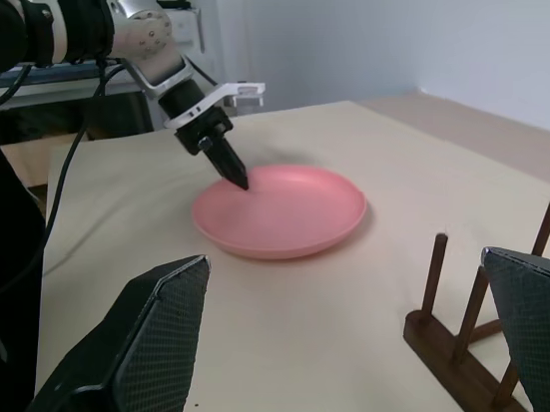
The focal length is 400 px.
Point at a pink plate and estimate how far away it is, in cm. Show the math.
Location: (298, 209)
Endpoints: (193, 212), (364, 212)
Size in pixels = 364 - 193 = 171 px
Real size ≈ 17.9 cm
Depth = focal length × real size / size in pixels = 400 × 17.9 / 171 = 41.9 cm
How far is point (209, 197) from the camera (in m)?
0.443
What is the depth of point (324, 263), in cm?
36.4
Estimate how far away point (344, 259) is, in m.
0.367
